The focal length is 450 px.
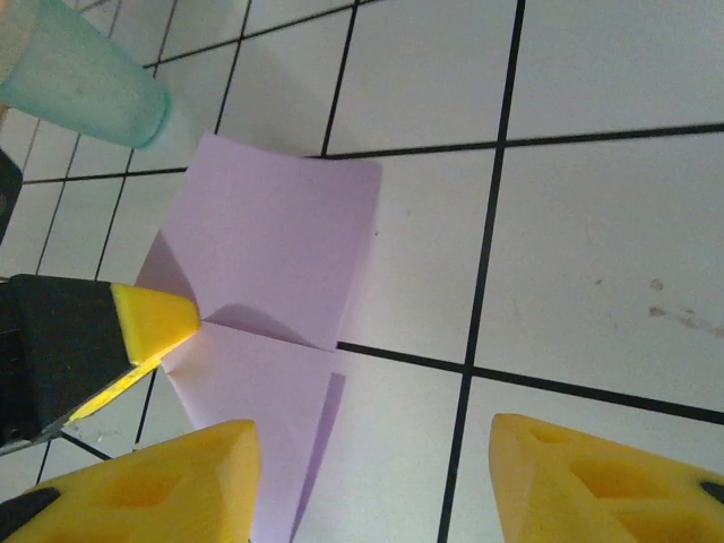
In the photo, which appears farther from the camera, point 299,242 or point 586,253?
point 299,242

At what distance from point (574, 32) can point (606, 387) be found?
0.493 feet

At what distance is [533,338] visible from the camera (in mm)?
173

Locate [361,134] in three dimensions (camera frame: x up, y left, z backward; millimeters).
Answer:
(77, 0, -241)

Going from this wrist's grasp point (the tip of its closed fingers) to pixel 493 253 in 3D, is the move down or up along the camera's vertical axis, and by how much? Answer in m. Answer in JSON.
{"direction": "up", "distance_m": 0.044}

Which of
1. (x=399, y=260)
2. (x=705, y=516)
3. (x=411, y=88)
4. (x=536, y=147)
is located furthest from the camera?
(x=411, y=88)

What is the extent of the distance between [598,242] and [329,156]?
145mm

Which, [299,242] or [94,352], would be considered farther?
[299,242]

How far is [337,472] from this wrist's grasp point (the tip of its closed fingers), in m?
0.123

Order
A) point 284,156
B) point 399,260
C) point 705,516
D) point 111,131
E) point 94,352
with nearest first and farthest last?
point 705,516
point 94,352
point 399,260
point 284,156
point 111,131

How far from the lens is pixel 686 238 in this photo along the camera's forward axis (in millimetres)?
155

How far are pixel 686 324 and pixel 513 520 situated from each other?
111mm

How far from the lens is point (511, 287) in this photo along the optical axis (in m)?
0.182

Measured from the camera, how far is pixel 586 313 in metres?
0.165

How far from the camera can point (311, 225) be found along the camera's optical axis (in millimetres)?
240

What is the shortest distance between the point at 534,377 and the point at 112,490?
14.6 cm

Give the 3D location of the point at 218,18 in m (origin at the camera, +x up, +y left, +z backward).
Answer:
(0.198, 0.110, -0.341)

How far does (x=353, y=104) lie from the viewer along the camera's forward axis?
24.9 centimetres

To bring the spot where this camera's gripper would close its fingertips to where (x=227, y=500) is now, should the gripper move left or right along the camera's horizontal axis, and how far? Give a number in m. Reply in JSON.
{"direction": "left", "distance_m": 0.025}

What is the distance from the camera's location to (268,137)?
0.279 metres

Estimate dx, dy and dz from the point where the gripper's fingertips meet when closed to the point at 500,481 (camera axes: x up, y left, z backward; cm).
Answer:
(-0.5, -2.5, 0.7)

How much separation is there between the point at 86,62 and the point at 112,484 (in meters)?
0.304

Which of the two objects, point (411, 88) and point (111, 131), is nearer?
point (411, 88)

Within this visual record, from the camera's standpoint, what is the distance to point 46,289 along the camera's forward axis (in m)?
0.168

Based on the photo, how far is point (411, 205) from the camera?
0.215 meters

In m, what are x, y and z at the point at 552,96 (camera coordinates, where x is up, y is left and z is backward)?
(0.077, -0.082, -0.191)

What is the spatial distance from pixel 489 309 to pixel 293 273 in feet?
0.334
